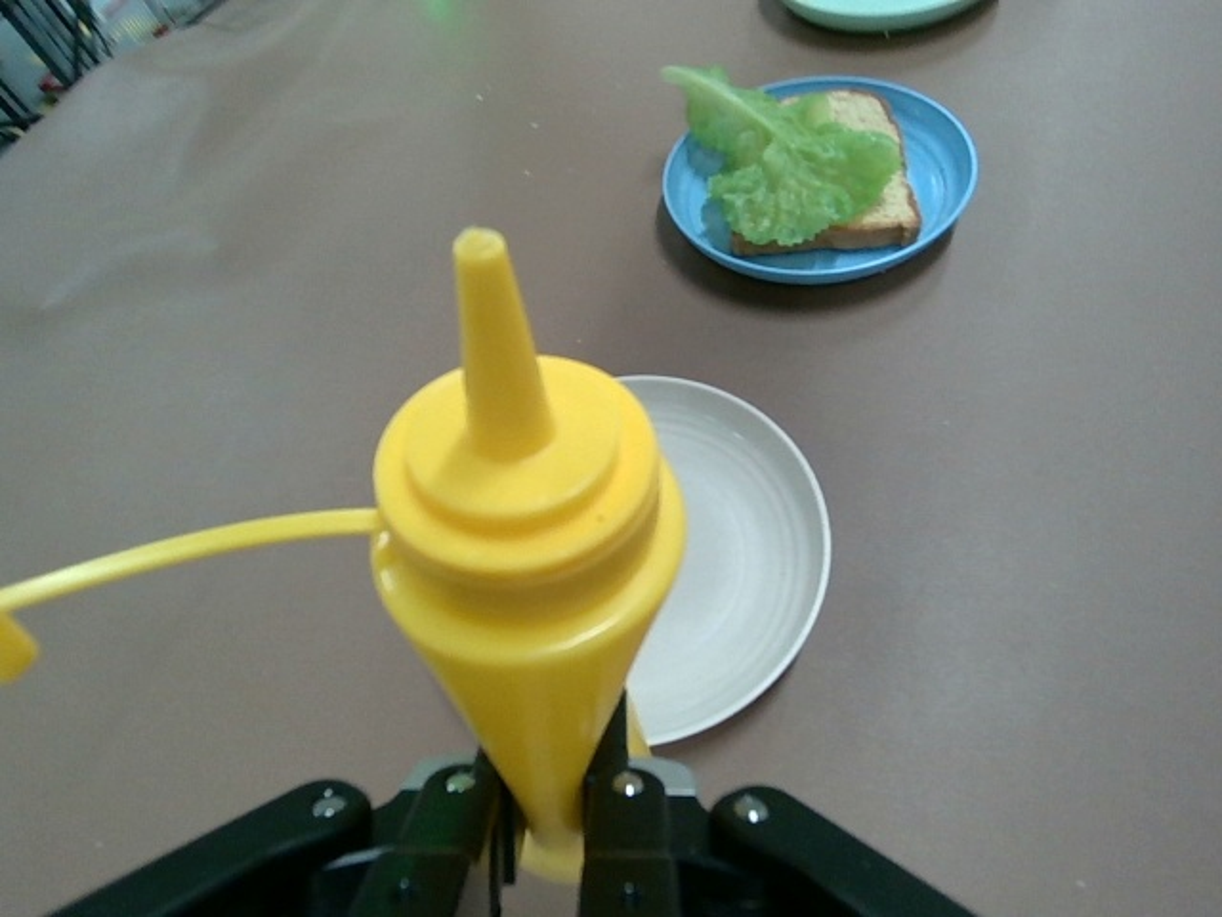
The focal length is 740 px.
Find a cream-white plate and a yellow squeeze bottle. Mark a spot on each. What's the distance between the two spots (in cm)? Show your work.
Cream-white plate: at (736, 619), depth ≈ 35.1 cm
Yellow squeeze bottle: at (527, 549), depth ≈ 8.6 cm
Offset in the image plane ≈ 9.3 cm
Depth offset = 35.1 - 8.6 = 26.5 cm
Distance = sqrt(offset in the image plane^2 + depth offset^2) = sqrt(9.3^2 + 26.5^2) = 28.1 cm
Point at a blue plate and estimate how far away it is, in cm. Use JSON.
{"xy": [944, 167], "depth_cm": 47.9}
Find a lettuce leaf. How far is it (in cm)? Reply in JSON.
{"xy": [799, 172], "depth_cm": 46.1}
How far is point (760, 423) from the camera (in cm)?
38.5
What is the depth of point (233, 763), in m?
0.363
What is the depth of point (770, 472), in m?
0.382
